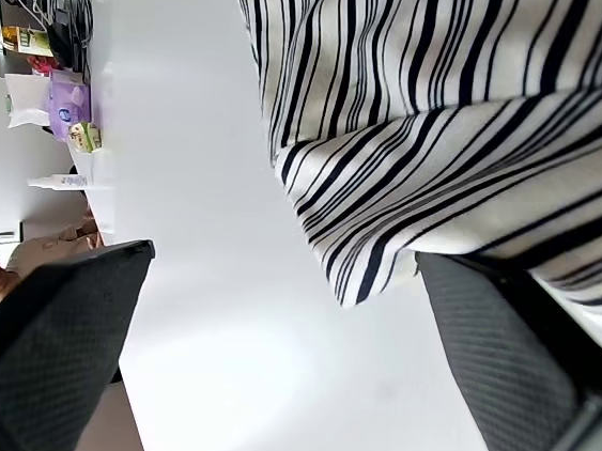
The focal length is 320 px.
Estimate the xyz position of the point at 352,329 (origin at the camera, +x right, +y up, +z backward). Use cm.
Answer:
(2.4, -4.9, -14.9)

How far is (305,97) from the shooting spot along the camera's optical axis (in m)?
0.156

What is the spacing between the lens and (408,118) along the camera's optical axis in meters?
0.115

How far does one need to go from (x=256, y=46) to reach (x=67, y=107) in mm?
596

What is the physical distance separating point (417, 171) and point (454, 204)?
0.060 ft

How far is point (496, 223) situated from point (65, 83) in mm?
762

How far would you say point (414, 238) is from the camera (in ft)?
0.289

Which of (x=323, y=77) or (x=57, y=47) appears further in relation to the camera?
(x=57, y=47)

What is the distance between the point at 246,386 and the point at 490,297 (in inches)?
8.83

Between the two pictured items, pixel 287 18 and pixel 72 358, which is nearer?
pixel 72 358

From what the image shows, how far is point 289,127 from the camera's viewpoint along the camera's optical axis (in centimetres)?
16.5

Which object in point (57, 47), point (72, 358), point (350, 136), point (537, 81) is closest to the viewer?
point (72, 358)

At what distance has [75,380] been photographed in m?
0.061

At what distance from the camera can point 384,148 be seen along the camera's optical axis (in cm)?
11.5

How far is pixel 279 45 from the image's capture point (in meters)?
0.169

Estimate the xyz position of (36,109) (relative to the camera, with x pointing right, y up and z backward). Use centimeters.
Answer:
(-49.1, 21.5, -59.7)

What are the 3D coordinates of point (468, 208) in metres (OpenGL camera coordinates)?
(0.042, 0.004, -0.082)

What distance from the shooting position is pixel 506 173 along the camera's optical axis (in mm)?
81

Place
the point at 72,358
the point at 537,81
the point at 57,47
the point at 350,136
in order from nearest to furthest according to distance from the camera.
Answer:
1. the point at 72,358
2. the point at 537,81
3. the point at 350,136
4. the point at 57,47

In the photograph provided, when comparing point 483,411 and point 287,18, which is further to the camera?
point 287,18

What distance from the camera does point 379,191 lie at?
107 millimetres

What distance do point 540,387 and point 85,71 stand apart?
30.74 inches

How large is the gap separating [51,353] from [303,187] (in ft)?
0.320
